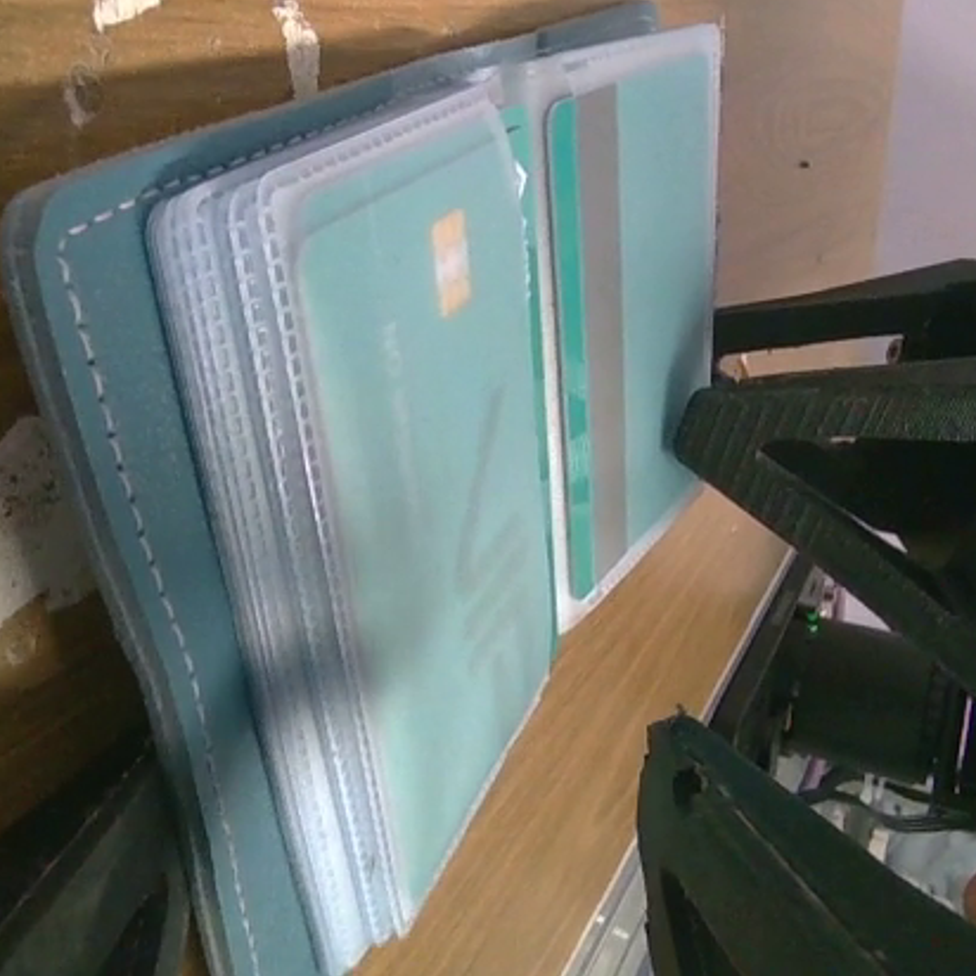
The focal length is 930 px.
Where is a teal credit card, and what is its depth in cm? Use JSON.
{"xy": [628, 145], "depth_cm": 14.6}
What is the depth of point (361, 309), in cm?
9.1
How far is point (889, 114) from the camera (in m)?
0.532
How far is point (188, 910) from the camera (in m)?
0.101
